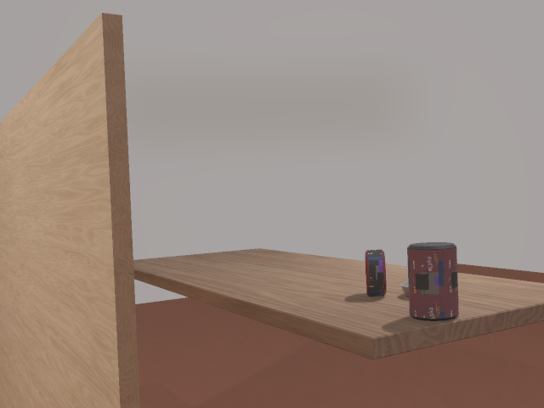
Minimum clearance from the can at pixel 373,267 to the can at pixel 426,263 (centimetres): 13.4
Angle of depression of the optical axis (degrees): 1
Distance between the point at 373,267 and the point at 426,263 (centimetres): 20.9
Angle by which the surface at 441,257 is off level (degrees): 90
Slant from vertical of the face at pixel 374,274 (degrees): 3
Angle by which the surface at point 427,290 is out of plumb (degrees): 0
